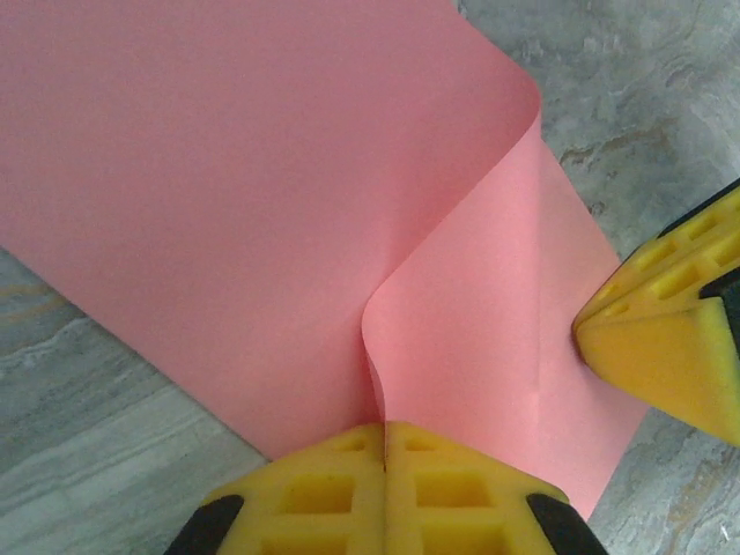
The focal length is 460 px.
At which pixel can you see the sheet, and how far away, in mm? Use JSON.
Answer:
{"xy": [265, 197], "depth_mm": 85}

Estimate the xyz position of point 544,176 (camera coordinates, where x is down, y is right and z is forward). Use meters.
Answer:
(-0.026, 0.044, 0.117)

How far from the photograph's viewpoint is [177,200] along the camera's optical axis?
0.08 metres

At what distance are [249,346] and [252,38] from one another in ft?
0.19

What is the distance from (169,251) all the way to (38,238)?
0.061ft

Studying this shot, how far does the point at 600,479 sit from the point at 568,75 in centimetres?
11.3

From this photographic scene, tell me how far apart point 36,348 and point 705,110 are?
194 mm

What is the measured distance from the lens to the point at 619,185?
0.429ft

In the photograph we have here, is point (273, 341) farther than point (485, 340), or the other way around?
point (485, 340)

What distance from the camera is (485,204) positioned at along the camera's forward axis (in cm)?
10.8

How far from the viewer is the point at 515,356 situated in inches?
4.37

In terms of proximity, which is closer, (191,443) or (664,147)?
(191,443)

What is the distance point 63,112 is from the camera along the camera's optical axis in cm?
7.1

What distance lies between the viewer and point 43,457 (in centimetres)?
7.0

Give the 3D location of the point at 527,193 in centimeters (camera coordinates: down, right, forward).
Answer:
(-2.1, 3.8, 11.3)

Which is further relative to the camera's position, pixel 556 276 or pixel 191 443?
pixel 556 276

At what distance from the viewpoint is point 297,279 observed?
88 millimetres

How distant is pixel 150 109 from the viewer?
7.6 cm
